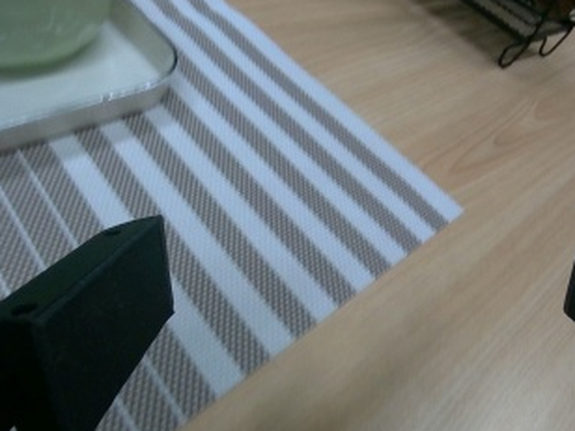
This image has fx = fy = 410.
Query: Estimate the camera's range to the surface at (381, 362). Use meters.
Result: 0.154 m
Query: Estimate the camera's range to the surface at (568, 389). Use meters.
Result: 0.155 m
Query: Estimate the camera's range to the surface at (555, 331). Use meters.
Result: 0.171 m
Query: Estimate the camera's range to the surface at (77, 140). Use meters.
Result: 0.202 m
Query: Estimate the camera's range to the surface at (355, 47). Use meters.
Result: 0.294 m
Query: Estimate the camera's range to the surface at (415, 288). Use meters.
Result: 0.176 m
